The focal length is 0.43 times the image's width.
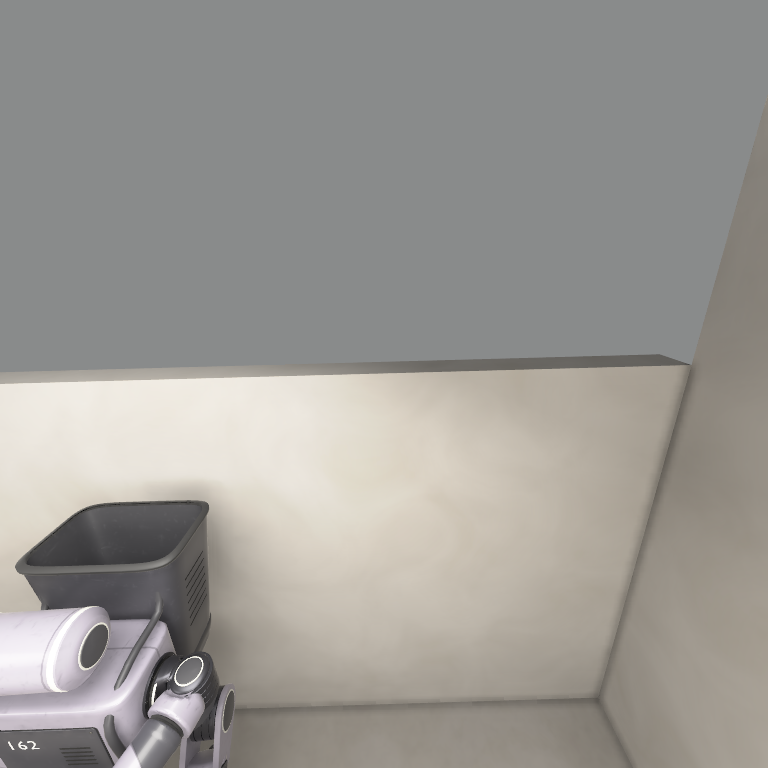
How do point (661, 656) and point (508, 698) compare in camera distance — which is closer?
point (661, 656)

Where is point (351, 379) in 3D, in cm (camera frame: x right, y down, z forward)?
(-10.0, -1.4, 108.2)

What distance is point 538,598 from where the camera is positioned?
4.602ft

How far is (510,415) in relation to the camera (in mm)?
1130

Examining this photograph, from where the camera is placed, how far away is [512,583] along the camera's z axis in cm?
137.4

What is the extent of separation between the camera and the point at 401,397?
1.104m

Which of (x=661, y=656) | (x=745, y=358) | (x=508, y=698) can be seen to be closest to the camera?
(x=745, y=358)

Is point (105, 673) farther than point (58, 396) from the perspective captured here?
No

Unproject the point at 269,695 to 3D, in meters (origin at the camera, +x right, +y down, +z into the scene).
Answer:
(-0.517, 1.407, 1.583)

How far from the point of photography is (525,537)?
129.8 centimetres

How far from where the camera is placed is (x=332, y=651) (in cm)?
149.1

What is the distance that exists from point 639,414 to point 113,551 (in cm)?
169.5

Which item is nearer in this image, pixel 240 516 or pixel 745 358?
pixel 745 358

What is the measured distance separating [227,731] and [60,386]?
116.4 centimetres

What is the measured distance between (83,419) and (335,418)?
801mm

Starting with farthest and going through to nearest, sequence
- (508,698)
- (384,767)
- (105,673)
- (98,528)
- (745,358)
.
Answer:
1. (508,698)
2. (384,767)
3. (98,528)
4. (745,358)
5. (105,673)

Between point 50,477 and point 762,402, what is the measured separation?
212.1cm

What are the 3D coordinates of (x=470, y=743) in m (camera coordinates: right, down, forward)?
(0.365, 1.515, 1.476)

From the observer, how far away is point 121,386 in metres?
1.080

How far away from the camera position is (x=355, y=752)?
57.41 inches

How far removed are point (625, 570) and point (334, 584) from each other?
1.131 meters

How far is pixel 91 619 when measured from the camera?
0.685m

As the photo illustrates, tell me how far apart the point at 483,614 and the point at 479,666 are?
1.038ft
